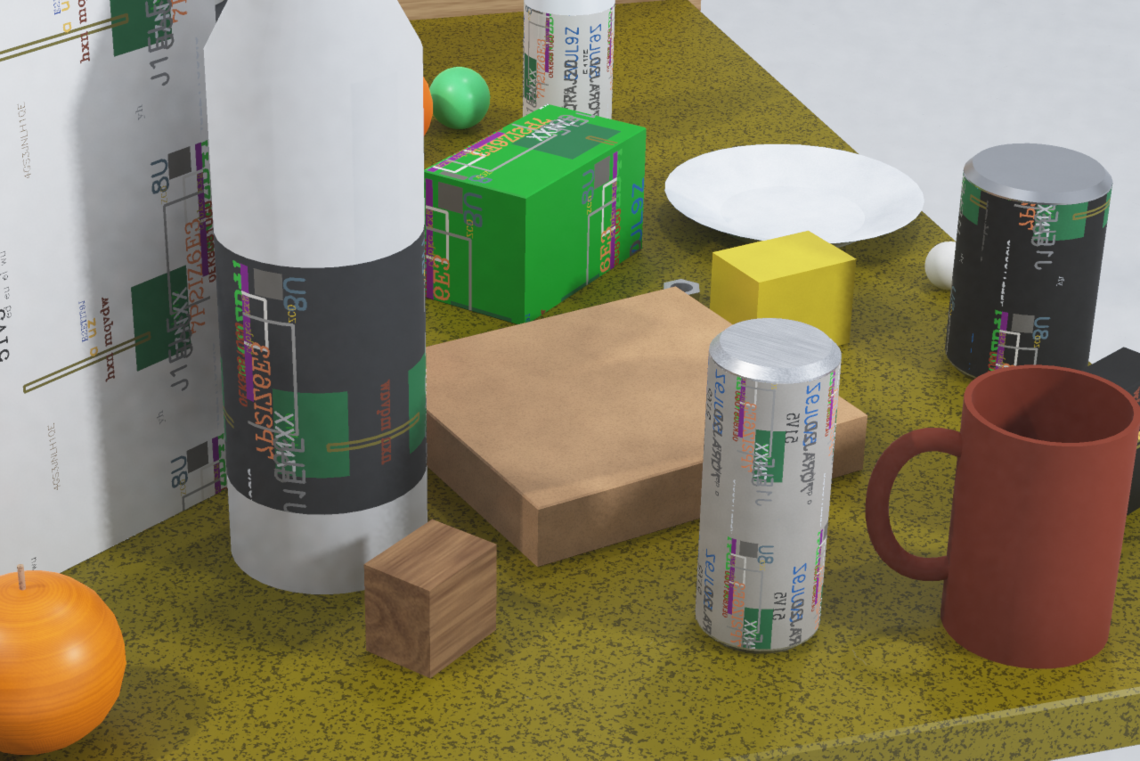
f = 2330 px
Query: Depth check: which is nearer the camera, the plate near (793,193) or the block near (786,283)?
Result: the block
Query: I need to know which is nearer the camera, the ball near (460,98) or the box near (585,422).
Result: the box
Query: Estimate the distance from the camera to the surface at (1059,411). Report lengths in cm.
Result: 98.9 centimetres
